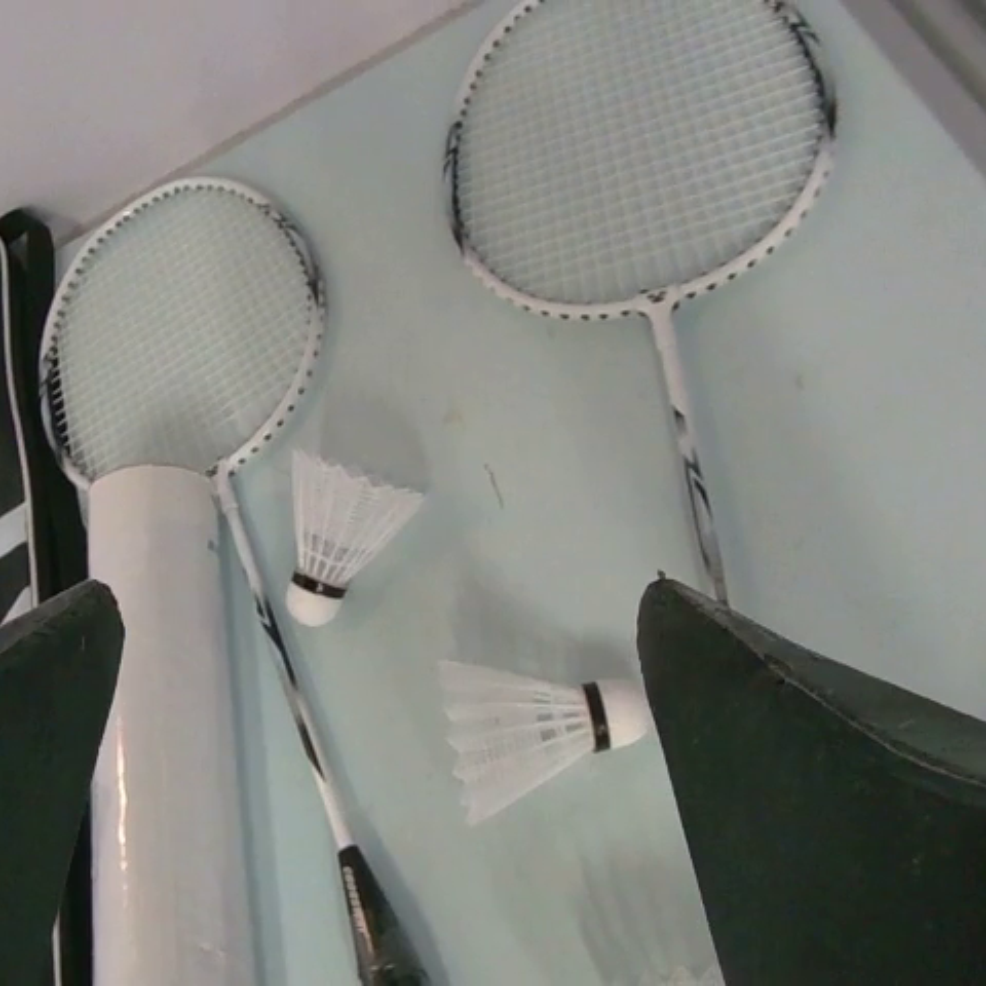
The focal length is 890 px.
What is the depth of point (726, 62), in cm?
45.1
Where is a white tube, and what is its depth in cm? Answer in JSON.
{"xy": [173, 935], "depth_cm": 35.1}
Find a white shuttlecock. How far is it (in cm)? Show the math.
Pixel: (354, 512)
Edge pixels: (305, 624), (359, 473)
Apparent size = sqrt((359 - 305)^2 + (624 - 473)^2) = 160 px
Actual size: about 7.8 cm
Distance from the camera = focal length * actual size / apparent size = 890 * 7.8 / 160 = 43.4 cm
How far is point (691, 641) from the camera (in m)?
0.122
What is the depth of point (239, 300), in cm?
53.5
